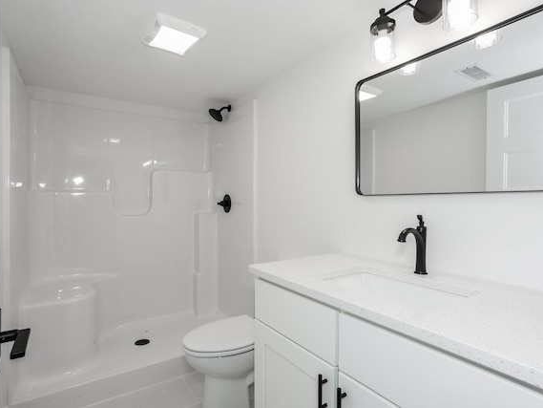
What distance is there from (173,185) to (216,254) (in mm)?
793

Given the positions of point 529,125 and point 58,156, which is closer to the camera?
point 529,125

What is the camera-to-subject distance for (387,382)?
776 mm

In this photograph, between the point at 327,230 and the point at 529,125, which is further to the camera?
the point at 327,230

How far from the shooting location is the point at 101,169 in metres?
2.51

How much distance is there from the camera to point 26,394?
1746 mm

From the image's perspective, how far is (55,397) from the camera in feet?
5.77

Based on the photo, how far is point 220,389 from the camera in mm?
1655

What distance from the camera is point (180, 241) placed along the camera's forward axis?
2.85 metres

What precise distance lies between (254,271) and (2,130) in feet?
4.83

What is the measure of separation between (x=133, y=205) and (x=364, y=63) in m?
2.20

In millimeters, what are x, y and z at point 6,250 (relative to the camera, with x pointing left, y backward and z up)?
(1385, -1485, -244)

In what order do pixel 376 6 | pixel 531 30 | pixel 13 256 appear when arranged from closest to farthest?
pixel 531 30 → pixel 376 6 → pixel 13 256

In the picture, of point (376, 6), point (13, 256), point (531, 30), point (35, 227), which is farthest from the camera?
point (35, 227)

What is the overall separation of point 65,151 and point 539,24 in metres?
2.90

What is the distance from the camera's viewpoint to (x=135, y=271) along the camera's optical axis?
8.57 feet

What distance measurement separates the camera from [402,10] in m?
1.32

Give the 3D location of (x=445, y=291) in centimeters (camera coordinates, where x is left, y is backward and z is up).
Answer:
(-61, -106, -31)

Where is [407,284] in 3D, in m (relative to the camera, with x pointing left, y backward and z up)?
(-0.53, -1.17, -0.31)

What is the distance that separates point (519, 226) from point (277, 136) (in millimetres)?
1421

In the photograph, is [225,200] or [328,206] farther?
[225,200]

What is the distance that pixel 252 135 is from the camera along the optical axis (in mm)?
2295

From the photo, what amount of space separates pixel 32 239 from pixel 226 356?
1814 millimetres
